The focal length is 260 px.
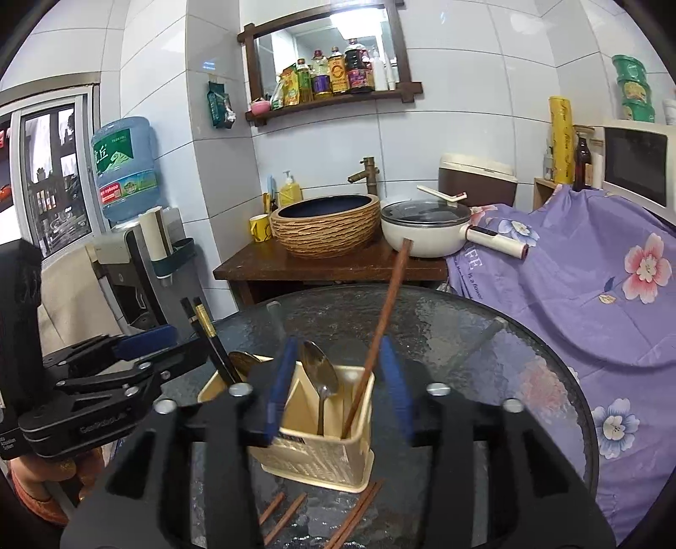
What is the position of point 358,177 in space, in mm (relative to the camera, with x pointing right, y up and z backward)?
(81, 362, -943)

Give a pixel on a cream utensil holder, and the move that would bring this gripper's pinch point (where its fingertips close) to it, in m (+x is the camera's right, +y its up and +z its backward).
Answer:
(321, 447), offset (-0.013, -0.090, -0.027)

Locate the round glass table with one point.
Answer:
(485, 338)

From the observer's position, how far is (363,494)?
0.685 feet

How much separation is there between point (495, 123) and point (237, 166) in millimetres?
1118

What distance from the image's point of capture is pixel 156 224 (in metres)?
0.68

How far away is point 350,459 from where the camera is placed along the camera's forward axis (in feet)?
0.53

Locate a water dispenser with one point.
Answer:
(126, 236)

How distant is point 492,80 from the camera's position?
71.1cm

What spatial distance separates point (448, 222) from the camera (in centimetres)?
63.9

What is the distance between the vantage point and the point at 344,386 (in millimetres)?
203

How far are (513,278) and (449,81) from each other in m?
0.82

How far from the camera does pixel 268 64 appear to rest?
900mm

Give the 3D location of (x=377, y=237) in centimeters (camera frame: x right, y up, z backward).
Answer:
(14.2, 12.6, -92.8)

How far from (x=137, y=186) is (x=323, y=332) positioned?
2.725 ft

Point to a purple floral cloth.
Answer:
(591, 287)

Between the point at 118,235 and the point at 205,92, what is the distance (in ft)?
2.05

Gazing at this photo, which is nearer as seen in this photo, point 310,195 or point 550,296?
point 550,296

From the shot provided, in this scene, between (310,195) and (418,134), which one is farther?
(310,195)

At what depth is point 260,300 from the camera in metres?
0.97

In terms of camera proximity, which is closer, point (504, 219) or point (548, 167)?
point (504, 219)
